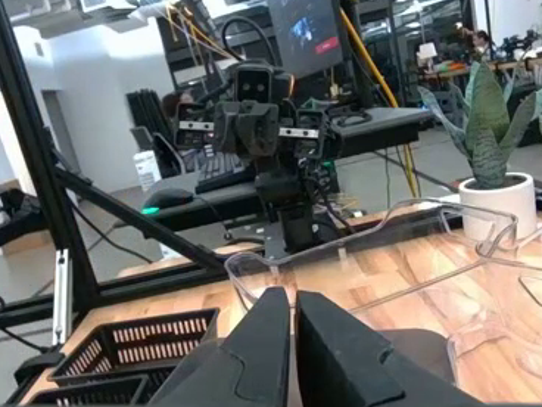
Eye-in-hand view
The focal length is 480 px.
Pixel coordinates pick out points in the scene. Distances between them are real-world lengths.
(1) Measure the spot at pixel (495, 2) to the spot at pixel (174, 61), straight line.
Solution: Around 300 centimetres, point to point.
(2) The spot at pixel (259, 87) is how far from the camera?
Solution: Estimated at 61 centimetres.
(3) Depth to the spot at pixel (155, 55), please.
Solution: Its depth is about 474 centimetres.
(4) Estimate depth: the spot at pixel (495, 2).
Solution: 443 centimetres from the camera.
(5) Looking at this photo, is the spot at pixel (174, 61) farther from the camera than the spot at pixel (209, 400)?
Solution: yes
